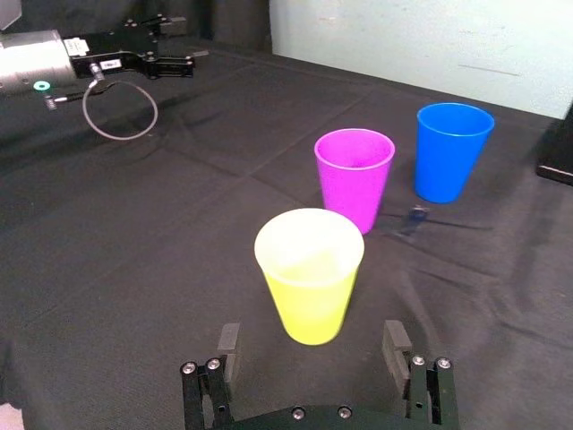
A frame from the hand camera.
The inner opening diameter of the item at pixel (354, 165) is 0.060 meters.
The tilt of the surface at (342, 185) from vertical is 8 degrees.
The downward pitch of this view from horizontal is 42 degrees.
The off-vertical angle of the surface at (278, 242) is 18 degrees.
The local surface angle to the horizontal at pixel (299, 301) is 83 degrees.
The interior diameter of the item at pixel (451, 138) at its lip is 0.060 meters.
